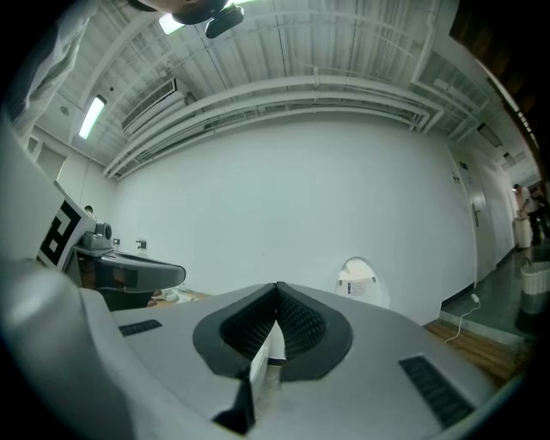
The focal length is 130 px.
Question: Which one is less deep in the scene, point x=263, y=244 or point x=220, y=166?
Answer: Point x=263, y=244.

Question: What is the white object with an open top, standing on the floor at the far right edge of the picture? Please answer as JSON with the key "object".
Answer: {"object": "basket"}

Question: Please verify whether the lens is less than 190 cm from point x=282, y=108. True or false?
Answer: True.

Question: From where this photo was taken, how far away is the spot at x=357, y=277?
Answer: Approx. 80.7 cm.

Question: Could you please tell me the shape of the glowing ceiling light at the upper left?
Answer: It is a long, narrow rectangle.

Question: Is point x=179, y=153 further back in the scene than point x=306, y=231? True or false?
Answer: True.

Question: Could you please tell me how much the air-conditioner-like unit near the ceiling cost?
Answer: I'm sorry, but I can't tell its price from the photo.

